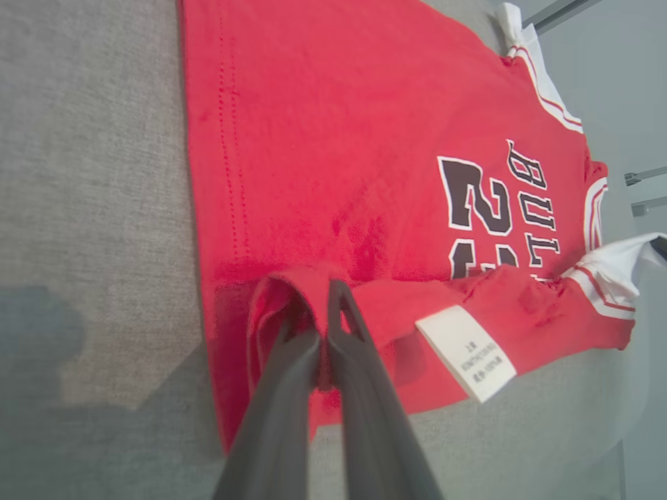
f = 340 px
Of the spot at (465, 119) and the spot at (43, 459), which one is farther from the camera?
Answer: The spot at (465, 119).
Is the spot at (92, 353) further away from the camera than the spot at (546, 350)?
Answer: Nope.
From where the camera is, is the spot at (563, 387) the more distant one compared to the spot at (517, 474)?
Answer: Yep.
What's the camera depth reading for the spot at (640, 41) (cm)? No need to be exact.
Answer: 73 cm.
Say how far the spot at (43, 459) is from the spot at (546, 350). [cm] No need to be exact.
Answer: 28 cm.
